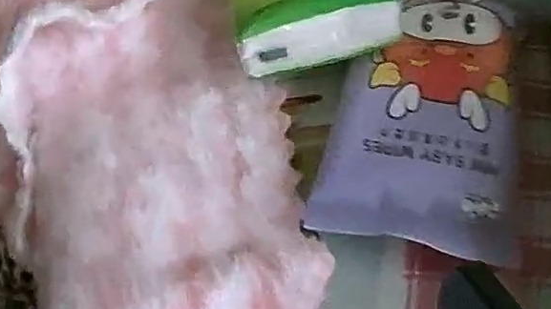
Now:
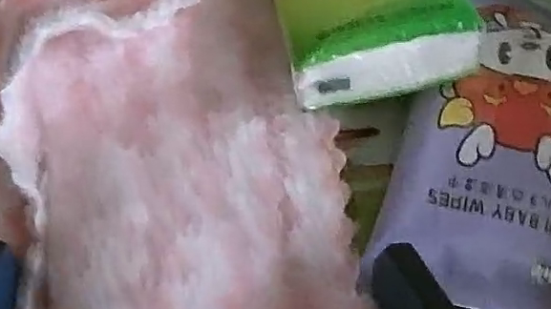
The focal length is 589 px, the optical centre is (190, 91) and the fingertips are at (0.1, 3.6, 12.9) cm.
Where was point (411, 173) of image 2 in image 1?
[346, 126]
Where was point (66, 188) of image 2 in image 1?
[52, 144]
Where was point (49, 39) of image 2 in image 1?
[38, 28]
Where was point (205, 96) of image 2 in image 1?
[171, 74]
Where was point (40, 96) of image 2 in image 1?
[34, 78]
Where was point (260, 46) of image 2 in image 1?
[218, 32]
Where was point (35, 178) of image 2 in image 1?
[26, 139]
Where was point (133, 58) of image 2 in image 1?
[111, 47]
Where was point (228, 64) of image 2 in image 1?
[191, 48]
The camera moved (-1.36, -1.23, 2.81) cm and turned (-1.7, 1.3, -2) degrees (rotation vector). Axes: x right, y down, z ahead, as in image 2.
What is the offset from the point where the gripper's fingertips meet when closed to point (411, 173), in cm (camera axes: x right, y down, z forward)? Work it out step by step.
Same point in image 1: (346, 126)
Lens distortion: too large to triangulate
Depth ≈ 13.0 cm
Right of the camera ≈ 5.2 cm
Down from the camera ≈ 1.9 cm
From the fingertips = (right, down, depth) - fingertips = (5.2, 1.9, 13.0) - (0.1, 3.6, 12.9) = (5.1, -1.7, 0.1) cm
Between the fingers? no
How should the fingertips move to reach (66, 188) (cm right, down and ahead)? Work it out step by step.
Same point in image 1: (52, 144)
Lens distortion: small
With the camera's turn undone = (52, 144) rotated by (1.7, -1.3, 2) degrees = (37, 122)
Parallax in y = 122 - 188 = -66 px
Pixels from centre = 122 - 91 = 31 px
Depth = (focal length × move down - pixels from centre × move ahead) / parallax = (589 × (-1.23) - 31 × 2.81) / (-66) = (-724.47 - 87.11) / (-66) = -811.58 / (-66) = 12.3 cm
Right of the camera = (x - centre x) × depth / focal length = (66 - 190) × 12.3 / 589 = -2.6 cm
Down from the camera = (y - centre y) × depth / focal length = (188 - 91) × 12.3 / 589 = 2.0 cm
From the fingertips = (right, down, depth) - fingertips = (-2.6, 2.0, 12.3) - (0.1, 3.6, 12.9) = (-2.7, -1.6, -0.6) cm
Between the fingers? maybe
